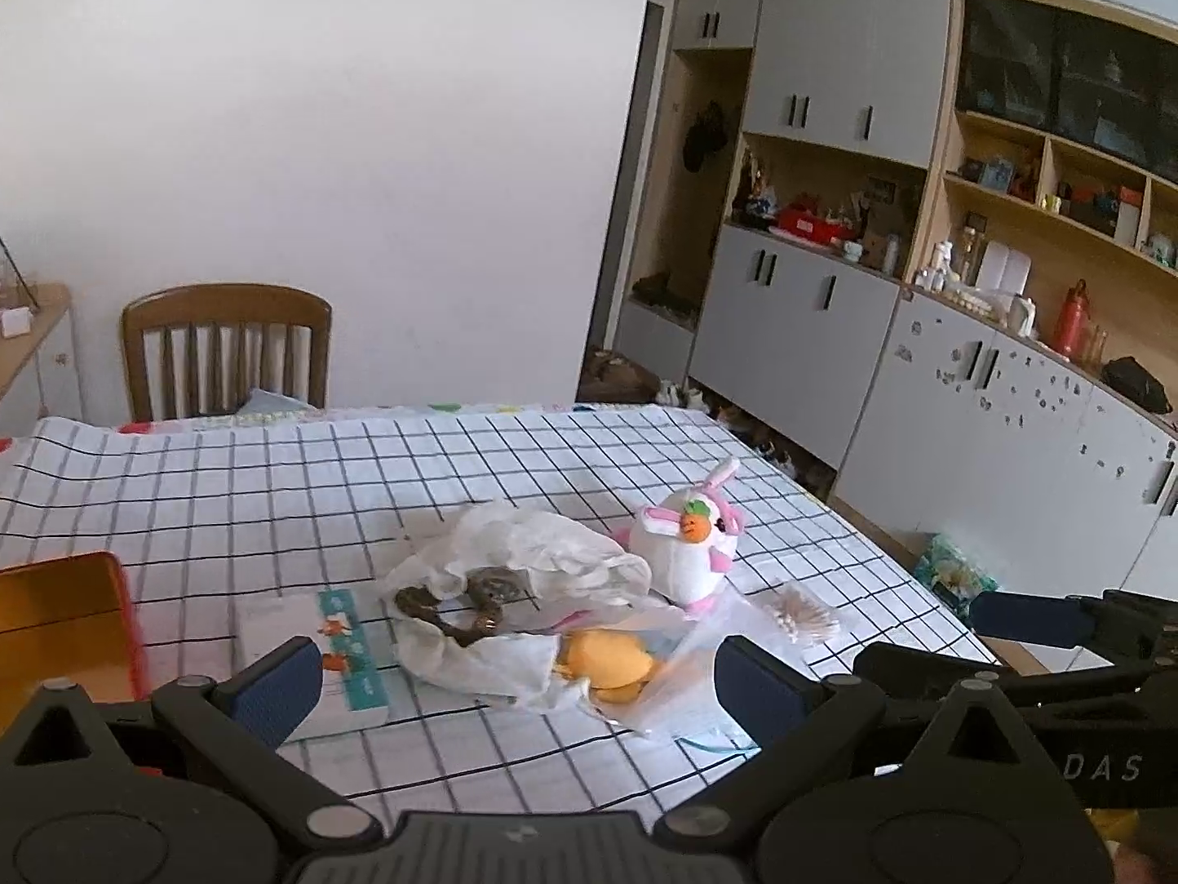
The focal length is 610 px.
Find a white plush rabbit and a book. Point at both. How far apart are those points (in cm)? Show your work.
White plush rabbit: at (686, 535), depth ≈ 45.2 cm
Book: at (355, 701), depth ≈ 33.7 cm
Offset in the image plane ≈ 24.1 cm
Depth offset = 45.2 - 33.7 = 11.5 cm
Distance = sqrt(offset in the image plane^2 + depth offset^2) = sqrt(24.1^2 + 11.5^2) = 26.7 cm
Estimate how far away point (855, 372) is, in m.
2.068
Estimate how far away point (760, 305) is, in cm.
243.4
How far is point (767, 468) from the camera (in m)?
0.761
